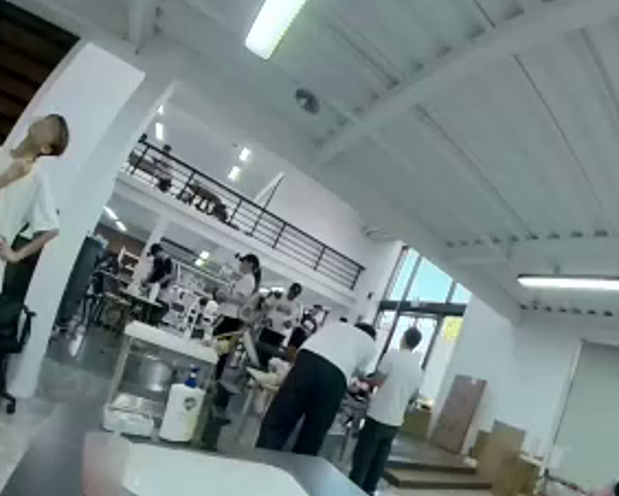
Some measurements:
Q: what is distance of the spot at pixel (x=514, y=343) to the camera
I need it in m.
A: 3.76 m
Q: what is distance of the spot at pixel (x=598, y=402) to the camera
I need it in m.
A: 2.42 m
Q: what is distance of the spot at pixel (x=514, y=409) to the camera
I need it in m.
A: 3.26 m
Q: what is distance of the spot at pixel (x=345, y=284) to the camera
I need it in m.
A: 6.53 m
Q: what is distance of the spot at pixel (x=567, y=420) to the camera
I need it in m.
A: 2.63 m
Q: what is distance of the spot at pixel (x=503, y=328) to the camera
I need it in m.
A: 4.05 m
